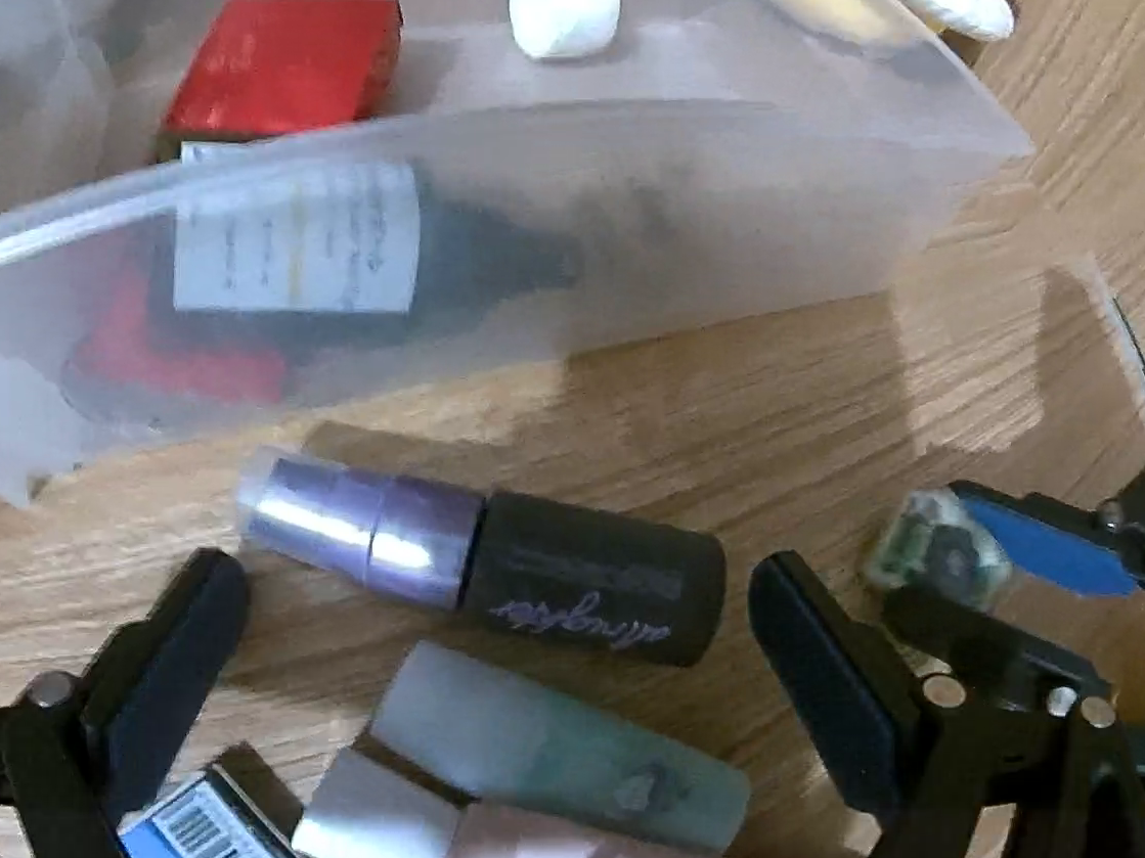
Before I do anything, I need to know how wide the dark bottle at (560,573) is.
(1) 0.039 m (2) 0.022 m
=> (2) 0.022 m
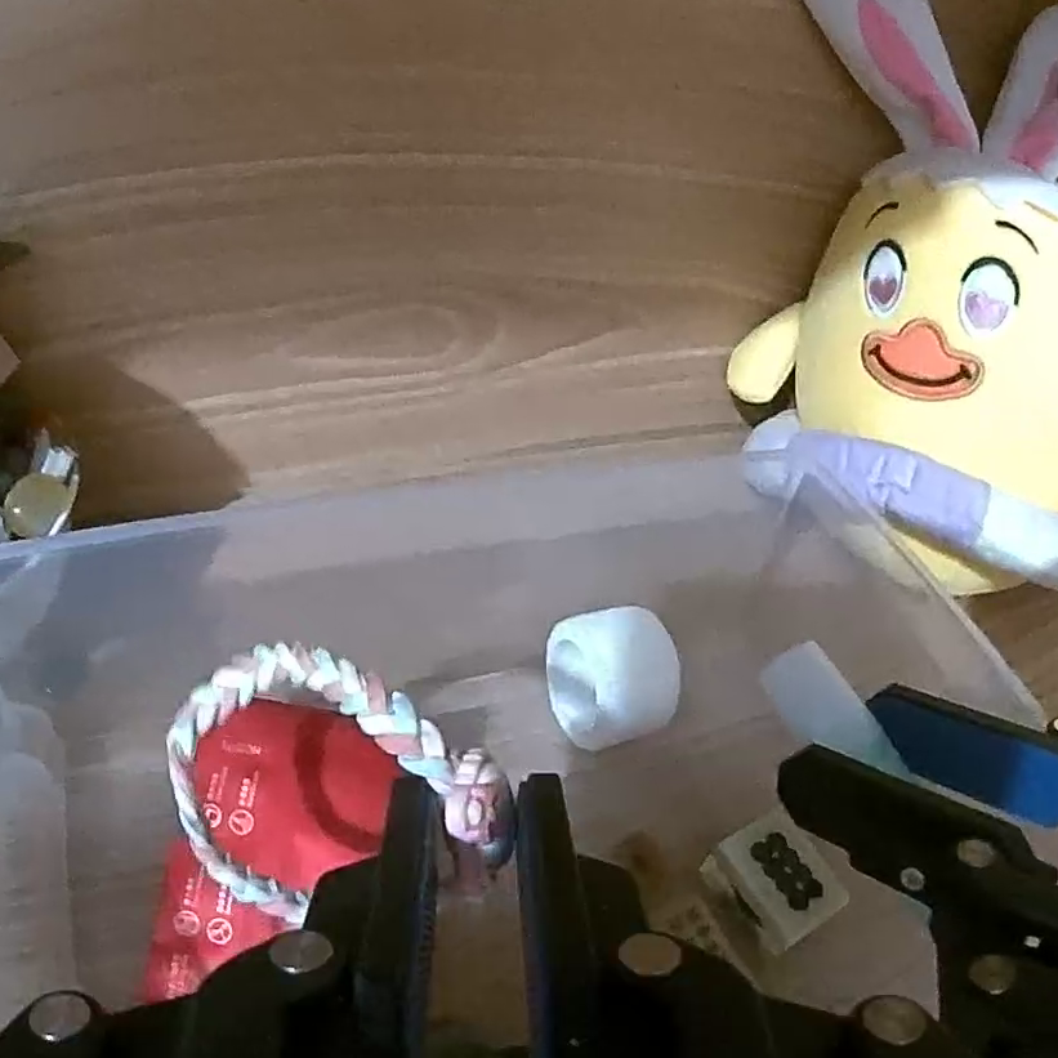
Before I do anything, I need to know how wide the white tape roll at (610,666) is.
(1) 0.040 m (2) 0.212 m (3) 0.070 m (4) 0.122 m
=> (1) 0.040 m
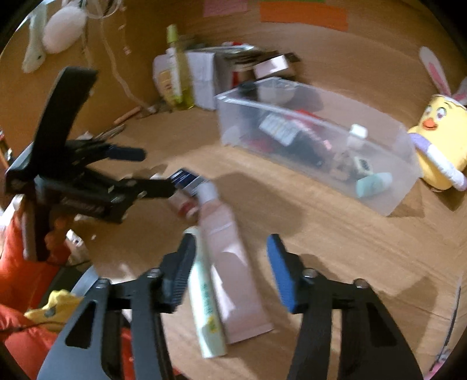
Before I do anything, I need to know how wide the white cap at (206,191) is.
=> 0.021 m.
